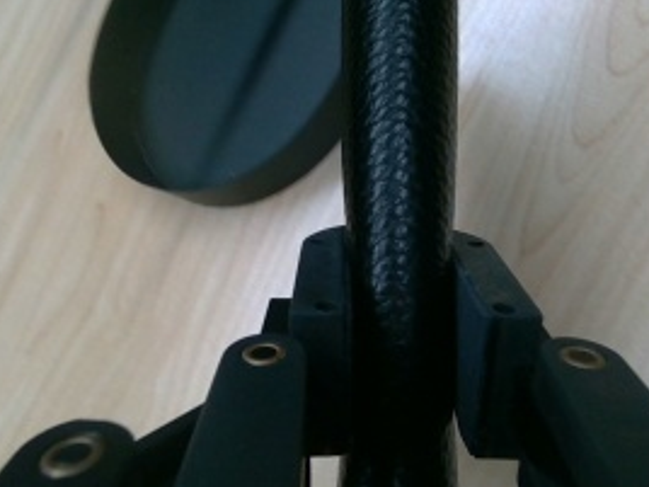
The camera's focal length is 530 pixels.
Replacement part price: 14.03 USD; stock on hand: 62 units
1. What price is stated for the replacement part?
The stated price of the replacement part is 14.03 USD.
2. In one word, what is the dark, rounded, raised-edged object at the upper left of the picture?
Dish
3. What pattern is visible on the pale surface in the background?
The pale surface displays a wood-grain pattern.
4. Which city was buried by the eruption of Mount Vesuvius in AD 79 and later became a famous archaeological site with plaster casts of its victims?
The city was Pompeii.
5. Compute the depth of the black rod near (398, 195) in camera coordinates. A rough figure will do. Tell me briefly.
9 centimeters from the camera.
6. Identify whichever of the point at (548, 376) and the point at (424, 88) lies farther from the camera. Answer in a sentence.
The point at (424, 88) is more distant.
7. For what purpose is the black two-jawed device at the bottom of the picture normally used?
Gripping and holding objects
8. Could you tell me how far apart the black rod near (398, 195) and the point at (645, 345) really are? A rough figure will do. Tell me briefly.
Roughly 14 centimeters in a straight line.
